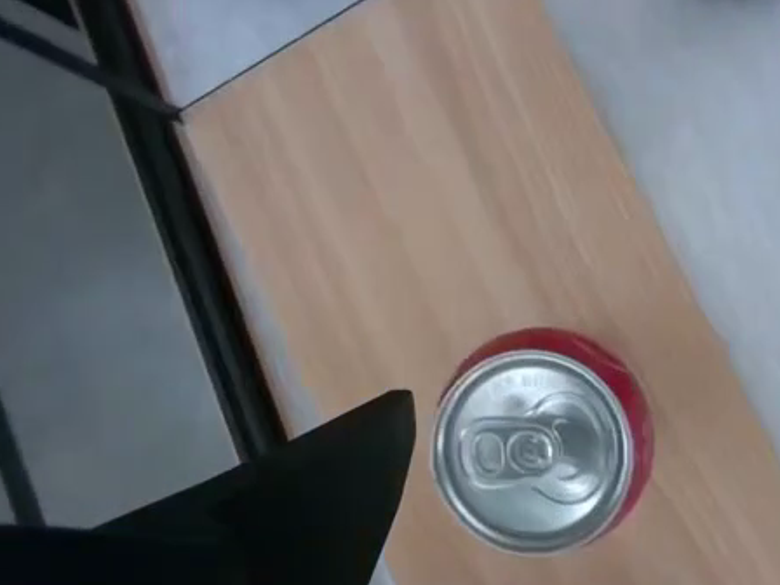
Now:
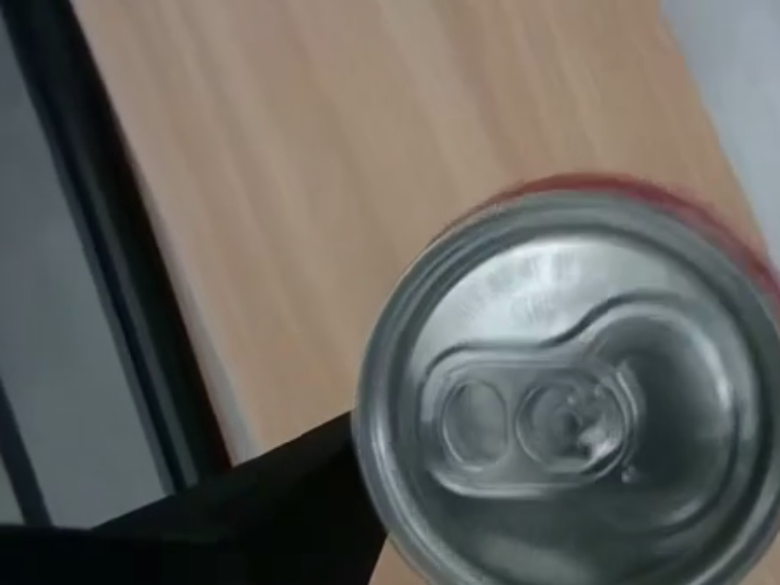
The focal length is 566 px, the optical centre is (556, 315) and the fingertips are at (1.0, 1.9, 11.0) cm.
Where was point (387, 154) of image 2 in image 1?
[424, 235]
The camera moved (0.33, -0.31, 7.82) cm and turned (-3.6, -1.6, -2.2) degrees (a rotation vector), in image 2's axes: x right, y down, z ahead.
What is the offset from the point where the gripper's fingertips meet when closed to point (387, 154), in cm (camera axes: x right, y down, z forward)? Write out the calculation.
Match in image 1: (424, 235)
Lens distortion: small
Without the rotation = (424, 235) rotated by (3.6, 1.6, 2.2) degrees = (443, 194)
Shift in x = 443 − 387 = 56 px
Pixels from centre = 443 − 556 = -113 px
Depth = (focal length × move right − pixels from centre × move ahead) / shift = (566 × 0.33 − (-113) × 7.82) / 56 = (186.78 − (-883.66)) / 56 = 1070.44 / 56 = 19.1 cm
Right of the camera = (x − centre x) × depth / focal length = (387 − 556) × 19.1 / 566 = -5.7 cm
Down from the camera = (y − centre y) × depth / focal length = (154 − 315) × 19.1 / 566 = -5.4 cm
From the fingertips = (right, down, depth) − fingertips = (-5.7, -5.4, 19.1) − (1.0, 1.9, 11.0) = (-6.7, -7.3, 8.1) cm
If I closed now, would that point be between the fingertips? no
